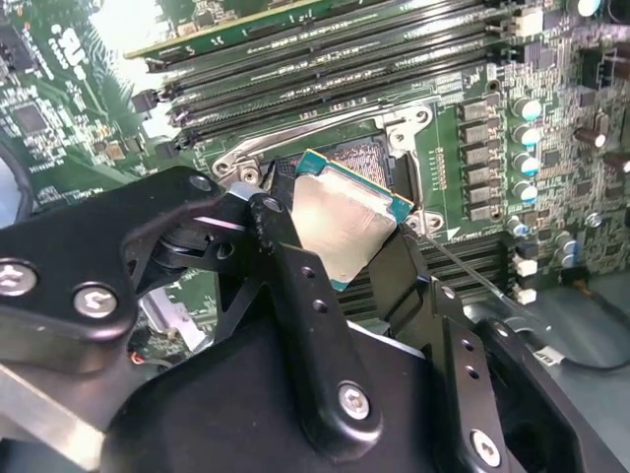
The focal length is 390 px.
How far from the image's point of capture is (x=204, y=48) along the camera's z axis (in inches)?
5.75

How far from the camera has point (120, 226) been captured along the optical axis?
0.077 metres

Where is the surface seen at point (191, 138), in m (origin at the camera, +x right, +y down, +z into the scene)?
(-0.053, -0.042, 0.171)

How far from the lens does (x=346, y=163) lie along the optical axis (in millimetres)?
180

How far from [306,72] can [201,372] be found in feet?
0.441

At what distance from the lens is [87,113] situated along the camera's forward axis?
0.170 meters

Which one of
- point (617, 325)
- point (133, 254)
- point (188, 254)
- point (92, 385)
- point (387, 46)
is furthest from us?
point (617, 325)

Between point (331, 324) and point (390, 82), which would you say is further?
point (390, 82)

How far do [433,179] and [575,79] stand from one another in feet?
0.236

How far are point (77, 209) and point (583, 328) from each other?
23.0cm

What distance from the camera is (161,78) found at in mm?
159

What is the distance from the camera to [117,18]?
152 millimetres

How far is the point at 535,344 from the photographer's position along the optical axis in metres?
0.201

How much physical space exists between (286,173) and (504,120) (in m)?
0.109

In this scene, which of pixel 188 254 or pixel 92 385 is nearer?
pixel 92 385

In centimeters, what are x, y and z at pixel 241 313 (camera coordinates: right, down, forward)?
(-1.7, 1.9, 9.3)

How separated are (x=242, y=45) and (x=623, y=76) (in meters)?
0.156

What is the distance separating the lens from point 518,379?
0.325 feet

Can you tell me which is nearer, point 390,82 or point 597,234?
point 390,82

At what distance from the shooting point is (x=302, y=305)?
75 mm

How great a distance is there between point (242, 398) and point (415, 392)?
38 mm

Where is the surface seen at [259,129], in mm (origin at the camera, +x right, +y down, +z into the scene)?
(-24, -47, 174)

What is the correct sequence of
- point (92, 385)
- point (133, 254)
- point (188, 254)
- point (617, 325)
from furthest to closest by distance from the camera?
point (617, 325) → point (188, 254) → point (133, 254) → point (92, 385)
